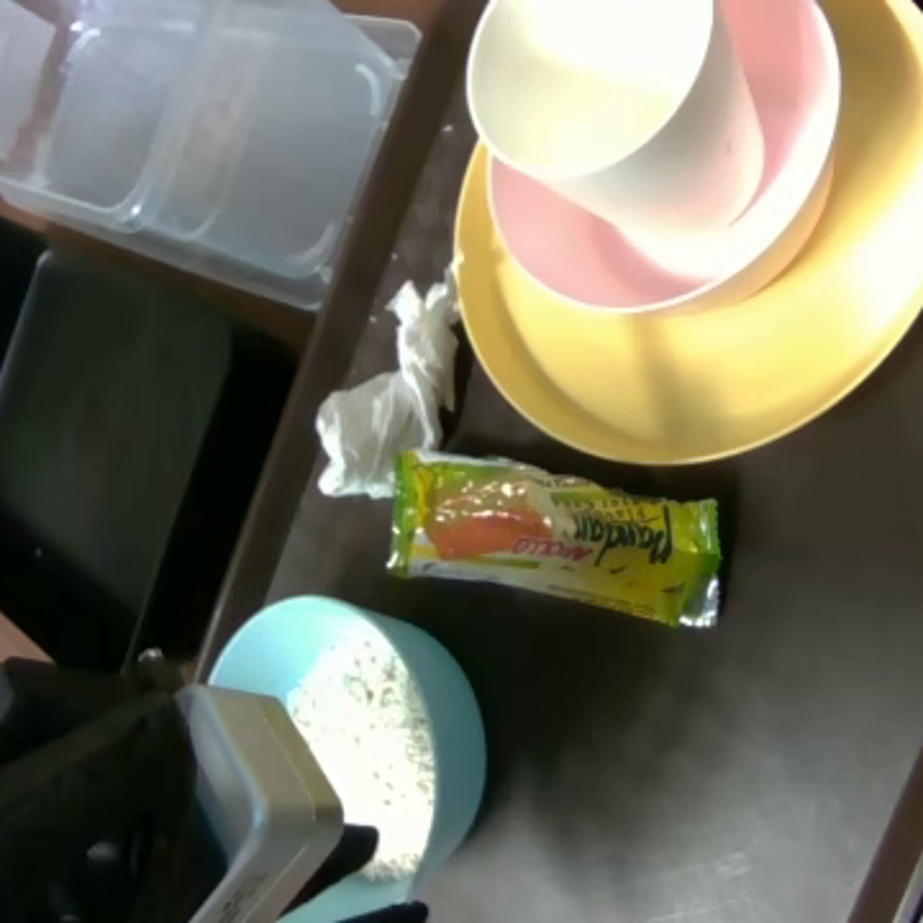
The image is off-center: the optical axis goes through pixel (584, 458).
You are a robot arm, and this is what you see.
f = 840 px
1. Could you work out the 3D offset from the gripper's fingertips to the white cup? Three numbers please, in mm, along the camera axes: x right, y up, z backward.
[6, 140, -136]
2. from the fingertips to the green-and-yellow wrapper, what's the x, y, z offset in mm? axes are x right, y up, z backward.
[-30, 10, -218]
